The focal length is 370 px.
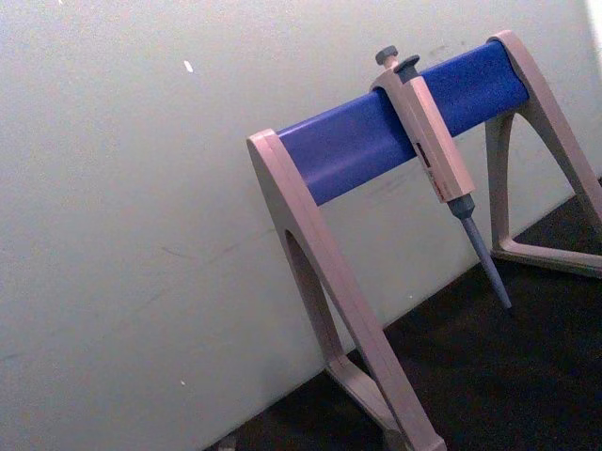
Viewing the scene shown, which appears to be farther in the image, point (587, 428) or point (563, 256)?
point (563, 256)

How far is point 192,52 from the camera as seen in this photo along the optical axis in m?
0.39

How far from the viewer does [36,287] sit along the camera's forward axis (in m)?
0.36

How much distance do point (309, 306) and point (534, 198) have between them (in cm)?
42.3

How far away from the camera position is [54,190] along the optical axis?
1.171ft

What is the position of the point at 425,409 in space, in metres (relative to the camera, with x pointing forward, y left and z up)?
(0.356, -0.119, -0.183)

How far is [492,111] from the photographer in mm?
341

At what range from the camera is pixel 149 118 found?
0.38 m

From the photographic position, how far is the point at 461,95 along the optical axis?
0.33 metres

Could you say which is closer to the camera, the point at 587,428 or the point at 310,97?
the point at 587,428

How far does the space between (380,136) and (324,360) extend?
317 millimetres

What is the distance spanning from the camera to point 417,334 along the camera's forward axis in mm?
455

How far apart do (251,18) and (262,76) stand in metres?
0.06

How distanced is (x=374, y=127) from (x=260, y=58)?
18.1 cm

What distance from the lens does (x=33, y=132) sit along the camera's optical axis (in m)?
0.34

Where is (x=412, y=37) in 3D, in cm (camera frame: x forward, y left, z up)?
(48.1, -14.4, 23.9)

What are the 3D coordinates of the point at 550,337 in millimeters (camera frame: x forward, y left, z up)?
(367, -248, -118)

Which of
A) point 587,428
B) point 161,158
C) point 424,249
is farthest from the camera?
point 424,249

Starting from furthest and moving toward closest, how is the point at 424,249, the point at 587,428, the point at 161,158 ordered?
the point at 424,249 → the point at 161,158 → the point at 587,428

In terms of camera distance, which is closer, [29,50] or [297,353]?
[29,50]

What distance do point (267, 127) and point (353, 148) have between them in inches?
6.10

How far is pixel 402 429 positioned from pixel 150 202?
320 millimetres

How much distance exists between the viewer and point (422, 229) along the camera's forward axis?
1.678 ft
